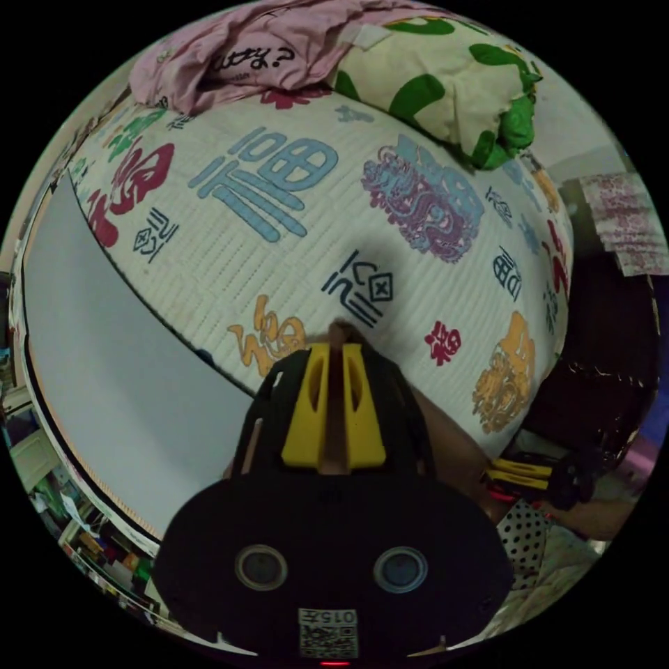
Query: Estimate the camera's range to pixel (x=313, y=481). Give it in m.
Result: ~0.050 metres
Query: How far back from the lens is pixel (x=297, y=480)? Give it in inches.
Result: ~2.0 inches
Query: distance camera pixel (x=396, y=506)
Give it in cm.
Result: ~4.3 centimetres
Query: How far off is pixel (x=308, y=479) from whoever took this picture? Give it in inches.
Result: ~2.0 inches
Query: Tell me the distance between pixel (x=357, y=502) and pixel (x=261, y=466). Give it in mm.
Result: ~36 millimetres
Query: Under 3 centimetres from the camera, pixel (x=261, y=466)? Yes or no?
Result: No
